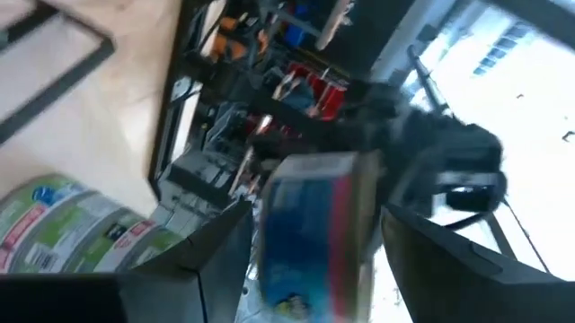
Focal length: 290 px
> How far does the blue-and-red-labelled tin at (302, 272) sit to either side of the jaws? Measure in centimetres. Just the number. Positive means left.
0.5
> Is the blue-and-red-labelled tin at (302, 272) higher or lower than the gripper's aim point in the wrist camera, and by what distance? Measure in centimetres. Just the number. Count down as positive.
3.0
